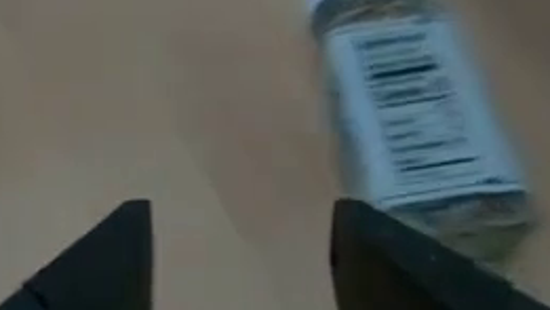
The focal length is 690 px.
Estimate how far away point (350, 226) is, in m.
0.094
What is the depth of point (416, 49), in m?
0.208
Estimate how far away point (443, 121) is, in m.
0.194
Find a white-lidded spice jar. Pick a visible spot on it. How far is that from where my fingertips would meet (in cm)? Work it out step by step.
Where the fingertips would meet: at (242, 227), depth ≈ 10.9 cm
White-lidded spice jar: at (430, 167), depth ≈ 18.7 cm
Ahead = object depth - fingertip depth = 18.7 - 10.9 = 7.8 cm
Right of the fingertips ≈ 5.9 cm
Down from the fingertips ≈ -0.3 cm
Straight-line distance = sqrt(ahead^2 + right^2 + down^2) = sqrt(7.8^2 + 5.9^2 + (-0.3)^2) = 9.8 cm
